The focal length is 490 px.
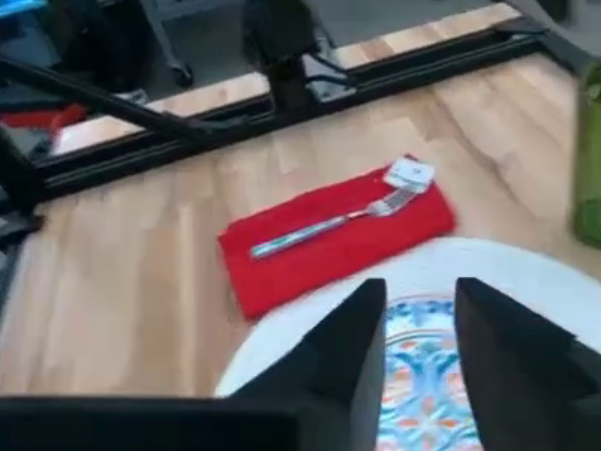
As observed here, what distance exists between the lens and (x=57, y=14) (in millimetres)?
2285

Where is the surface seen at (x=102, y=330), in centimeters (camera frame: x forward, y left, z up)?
(49.9, 18.7, -10.0)

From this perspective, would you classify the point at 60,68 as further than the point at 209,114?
Yes

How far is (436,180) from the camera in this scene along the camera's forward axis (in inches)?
20.78

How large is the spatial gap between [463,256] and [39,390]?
400 millimetres

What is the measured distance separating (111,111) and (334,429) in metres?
0.638

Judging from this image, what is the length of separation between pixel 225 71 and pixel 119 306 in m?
2.198

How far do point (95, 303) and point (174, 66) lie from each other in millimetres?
2217

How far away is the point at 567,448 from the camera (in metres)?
0.054

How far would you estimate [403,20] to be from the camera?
2518mm

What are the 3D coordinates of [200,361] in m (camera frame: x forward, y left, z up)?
(0.443, 0.085, -0.119)

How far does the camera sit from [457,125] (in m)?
0.588

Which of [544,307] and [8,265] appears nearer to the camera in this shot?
[544,307]

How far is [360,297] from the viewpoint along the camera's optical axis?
9.2 cm

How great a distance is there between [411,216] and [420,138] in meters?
0.147

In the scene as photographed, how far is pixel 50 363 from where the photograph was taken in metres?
0.486

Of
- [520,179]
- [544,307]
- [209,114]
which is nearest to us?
[544,307]

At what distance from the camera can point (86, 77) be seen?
2398mm

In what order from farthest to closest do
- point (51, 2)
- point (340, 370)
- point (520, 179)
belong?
1. point (51, 2)
2. point (520, 179)
3. point (340, 370)

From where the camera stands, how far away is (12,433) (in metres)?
0.038

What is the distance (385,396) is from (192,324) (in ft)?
0.659

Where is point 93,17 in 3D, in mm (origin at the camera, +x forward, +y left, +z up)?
(2369, 942, 966)

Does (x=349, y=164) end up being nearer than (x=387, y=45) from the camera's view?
Yes
